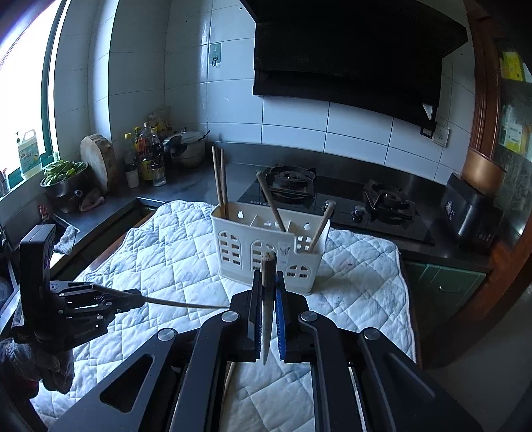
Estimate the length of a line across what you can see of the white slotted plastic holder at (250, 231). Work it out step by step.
Real size ≈ 18.3 cm
Opposite edges: (215, 238), (321, 256)
Size in pixels = √((321 − 215)² + (256 − 238)²) = 108 px
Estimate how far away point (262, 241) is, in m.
0.321
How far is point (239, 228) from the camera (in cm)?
31.9
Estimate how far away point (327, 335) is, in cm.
6.8
